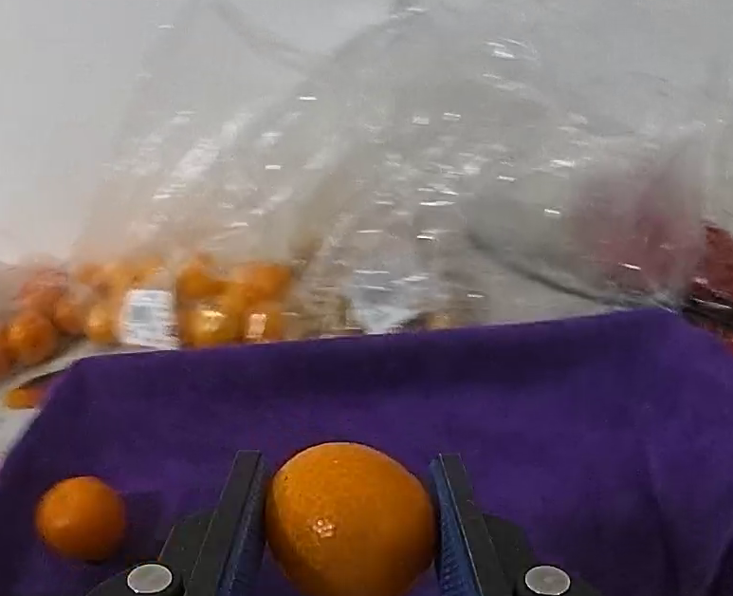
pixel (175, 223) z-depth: 36.1 centimetres.
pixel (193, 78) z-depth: 31.2 centimetres.
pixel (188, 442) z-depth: 28.4 centimetres.
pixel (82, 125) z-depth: 40.5 centimetres.
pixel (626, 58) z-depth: 18.6 centimetres.
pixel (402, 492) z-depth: 10.3 centimetres.
